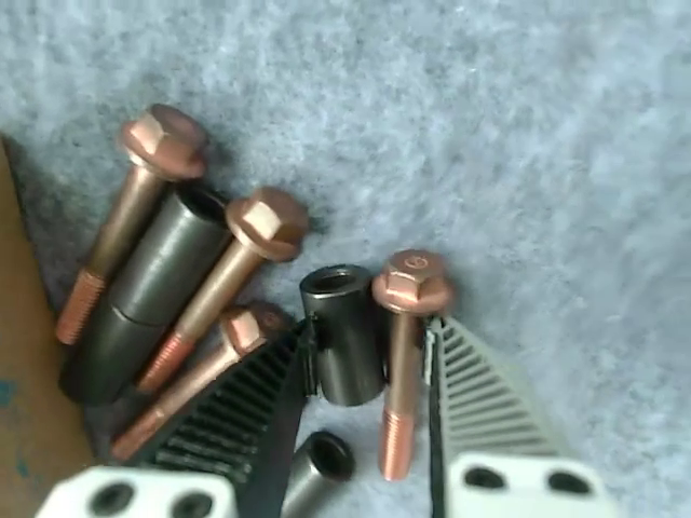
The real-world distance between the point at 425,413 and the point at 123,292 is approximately 3.6 inches.
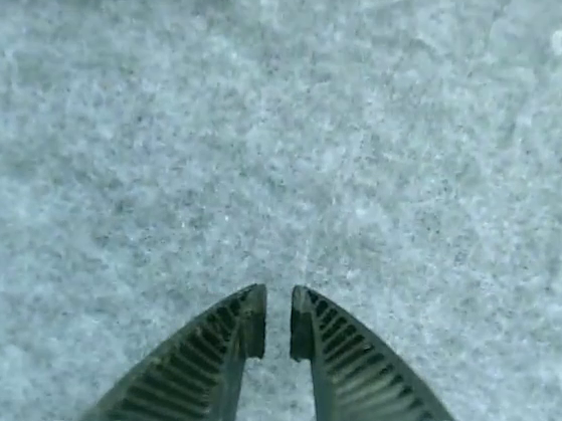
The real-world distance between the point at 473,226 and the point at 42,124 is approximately 5.3 inches.
